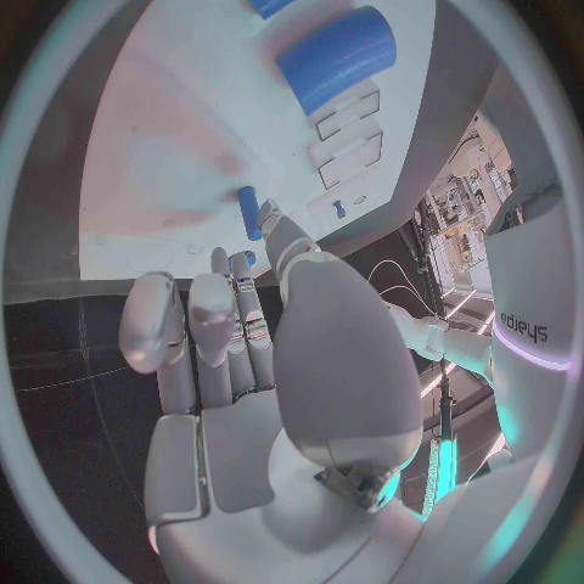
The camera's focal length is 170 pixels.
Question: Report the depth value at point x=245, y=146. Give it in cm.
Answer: 11

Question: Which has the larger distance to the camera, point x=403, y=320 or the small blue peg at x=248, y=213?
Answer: point x=403, y=320

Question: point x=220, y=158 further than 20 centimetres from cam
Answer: no

